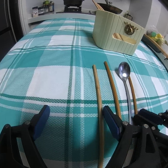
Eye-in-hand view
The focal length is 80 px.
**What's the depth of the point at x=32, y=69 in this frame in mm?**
149

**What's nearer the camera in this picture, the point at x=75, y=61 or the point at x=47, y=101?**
point at x=47, y=101

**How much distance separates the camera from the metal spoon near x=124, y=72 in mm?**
165

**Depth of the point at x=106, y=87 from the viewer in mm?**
150

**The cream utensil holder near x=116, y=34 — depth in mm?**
186

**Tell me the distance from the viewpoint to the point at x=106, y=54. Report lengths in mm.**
219

